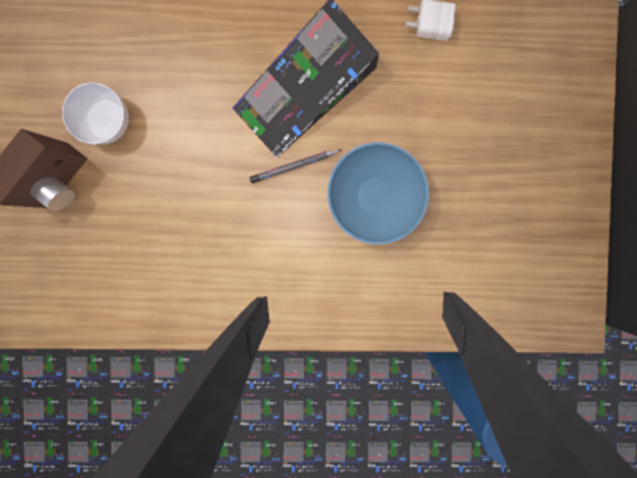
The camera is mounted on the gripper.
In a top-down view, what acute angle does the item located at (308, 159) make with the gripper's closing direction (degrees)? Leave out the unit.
17

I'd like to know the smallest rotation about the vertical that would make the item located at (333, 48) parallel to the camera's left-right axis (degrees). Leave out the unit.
42

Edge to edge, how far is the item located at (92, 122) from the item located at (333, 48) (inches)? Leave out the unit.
5.5

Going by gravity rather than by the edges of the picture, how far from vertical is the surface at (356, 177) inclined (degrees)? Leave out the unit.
58

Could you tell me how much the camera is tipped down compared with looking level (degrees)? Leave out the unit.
85

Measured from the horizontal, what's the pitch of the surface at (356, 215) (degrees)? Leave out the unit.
33

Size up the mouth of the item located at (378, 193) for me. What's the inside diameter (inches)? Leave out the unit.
5.2

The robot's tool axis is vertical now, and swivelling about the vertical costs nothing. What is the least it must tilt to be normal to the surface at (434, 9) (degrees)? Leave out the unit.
2

